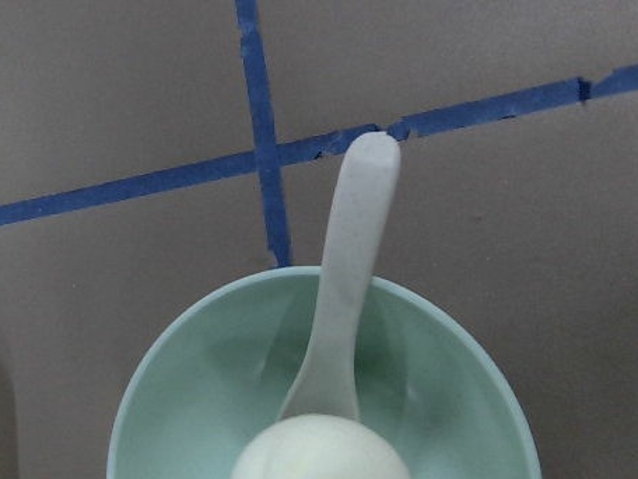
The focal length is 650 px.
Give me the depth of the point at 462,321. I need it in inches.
9.8
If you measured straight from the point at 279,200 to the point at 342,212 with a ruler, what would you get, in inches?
1.1
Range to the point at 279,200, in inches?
10.7
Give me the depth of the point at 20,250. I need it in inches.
11.6
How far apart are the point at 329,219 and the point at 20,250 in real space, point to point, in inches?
5.8
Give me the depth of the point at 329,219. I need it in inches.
10.4
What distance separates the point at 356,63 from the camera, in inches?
10.8
